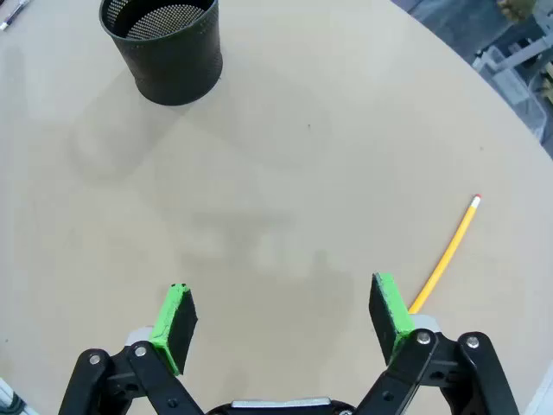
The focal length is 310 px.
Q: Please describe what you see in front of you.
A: I'm looking down at a pale tan table with a curved edge. A black mesh cup stands near the top left, and a yellow pencil lies on the right, close to one of my green-tipped black fingers. Past the table's edge, at the top right, there's some blurry clutter.
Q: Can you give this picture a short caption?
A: Gripper reaching over a tabletop
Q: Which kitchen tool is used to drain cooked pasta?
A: A colander
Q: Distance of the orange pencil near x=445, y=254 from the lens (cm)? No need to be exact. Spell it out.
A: twenty-seven centimetres
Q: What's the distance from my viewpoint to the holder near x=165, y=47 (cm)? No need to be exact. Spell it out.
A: seventeen centimetres
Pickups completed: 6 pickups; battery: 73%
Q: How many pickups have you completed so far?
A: I've completed 6 pickups so far.
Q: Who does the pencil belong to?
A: I can't tell from the photo who owns the pencil.
